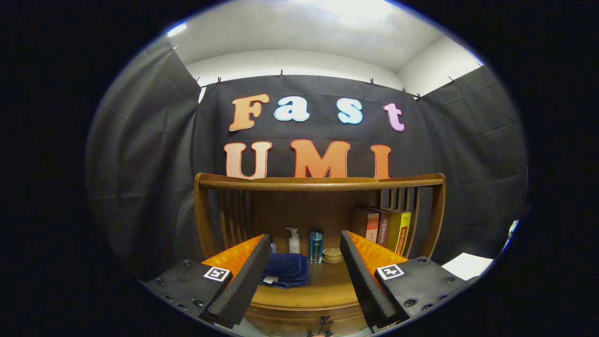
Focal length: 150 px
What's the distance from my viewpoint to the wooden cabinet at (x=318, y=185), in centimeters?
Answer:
roughly 26.4 cm
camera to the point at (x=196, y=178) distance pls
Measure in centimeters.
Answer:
roughly 26.7 cm
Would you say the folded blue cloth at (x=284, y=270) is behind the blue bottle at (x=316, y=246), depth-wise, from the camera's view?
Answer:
nope
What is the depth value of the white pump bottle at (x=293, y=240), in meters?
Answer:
roughly 0.560 m
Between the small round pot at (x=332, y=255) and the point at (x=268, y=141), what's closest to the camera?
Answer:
the small round pot at (x=332, y=255)
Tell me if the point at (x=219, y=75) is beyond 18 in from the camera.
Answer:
yep
